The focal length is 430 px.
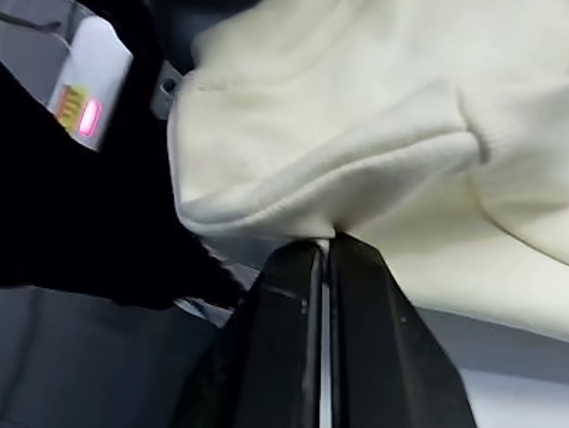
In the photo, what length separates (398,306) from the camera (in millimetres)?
69

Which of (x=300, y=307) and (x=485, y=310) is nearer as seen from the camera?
(x=300, y=307)

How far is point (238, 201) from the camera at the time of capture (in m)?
0.08

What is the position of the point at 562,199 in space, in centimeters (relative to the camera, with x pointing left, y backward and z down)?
(-6.8, -10.0, -0.4)

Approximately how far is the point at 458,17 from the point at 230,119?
72 millimetres

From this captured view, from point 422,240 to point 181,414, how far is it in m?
0.06

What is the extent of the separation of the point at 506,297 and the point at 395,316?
0.05 meters

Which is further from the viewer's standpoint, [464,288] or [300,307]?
[464,288]

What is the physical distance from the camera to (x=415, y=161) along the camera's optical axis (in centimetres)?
7.9

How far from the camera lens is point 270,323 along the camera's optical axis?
65mm

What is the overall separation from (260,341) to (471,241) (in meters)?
0.06

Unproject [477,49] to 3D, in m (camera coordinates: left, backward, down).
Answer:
(-0.053, -0.114, -0.045)

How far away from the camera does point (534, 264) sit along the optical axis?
0.325 ft

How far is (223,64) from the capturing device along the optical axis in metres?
0.11

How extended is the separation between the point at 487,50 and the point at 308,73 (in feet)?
0.16

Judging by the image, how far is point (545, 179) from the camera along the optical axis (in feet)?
0.32

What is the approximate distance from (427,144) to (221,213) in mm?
41

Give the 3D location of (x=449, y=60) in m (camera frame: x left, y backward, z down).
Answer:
(-0.045, -0.113, -0.041)

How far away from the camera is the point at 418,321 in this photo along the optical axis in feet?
0.23

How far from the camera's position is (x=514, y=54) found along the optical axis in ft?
0.36

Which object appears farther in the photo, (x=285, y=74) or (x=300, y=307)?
(x=285, y=74)
